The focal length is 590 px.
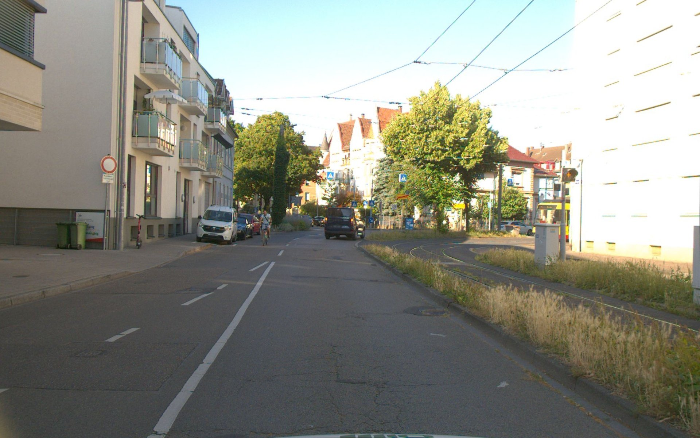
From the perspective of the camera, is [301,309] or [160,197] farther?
[160,197]

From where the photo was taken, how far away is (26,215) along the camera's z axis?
22.2m

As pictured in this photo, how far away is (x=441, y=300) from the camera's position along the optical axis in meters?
11.0

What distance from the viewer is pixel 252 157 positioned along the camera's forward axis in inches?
2851

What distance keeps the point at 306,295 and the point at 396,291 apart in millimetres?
2226

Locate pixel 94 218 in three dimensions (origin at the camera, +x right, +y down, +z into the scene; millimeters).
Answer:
(-9396, 91, 21146)

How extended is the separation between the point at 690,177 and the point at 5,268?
77.2 feet

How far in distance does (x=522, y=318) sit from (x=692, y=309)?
4.73m

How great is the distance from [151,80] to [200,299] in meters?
17.1

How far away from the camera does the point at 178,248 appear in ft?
78.7

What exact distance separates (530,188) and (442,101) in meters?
33.3

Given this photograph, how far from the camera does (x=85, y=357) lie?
6.46 metres

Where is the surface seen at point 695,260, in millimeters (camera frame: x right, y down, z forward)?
(6157, 772, 10657)

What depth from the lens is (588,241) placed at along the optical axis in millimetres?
30170

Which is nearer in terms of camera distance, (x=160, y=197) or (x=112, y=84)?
(x=112, y=84)

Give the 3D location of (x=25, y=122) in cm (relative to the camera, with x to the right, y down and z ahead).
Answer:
(-831, -223, 1479)

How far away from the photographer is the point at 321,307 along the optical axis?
10248mm

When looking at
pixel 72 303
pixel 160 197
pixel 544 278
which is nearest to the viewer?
pixel 72 303

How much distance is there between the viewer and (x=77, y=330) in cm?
784

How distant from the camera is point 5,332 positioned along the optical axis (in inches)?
311

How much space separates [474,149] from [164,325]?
135ft

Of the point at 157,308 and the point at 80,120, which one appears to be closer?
the point at 157,308

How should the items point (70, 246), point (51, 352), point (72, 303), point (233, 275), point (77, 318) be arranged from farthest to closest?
point (70, 246) → point (233, 275) → point (72, 303) → point (77, 318) → point (51, 352)
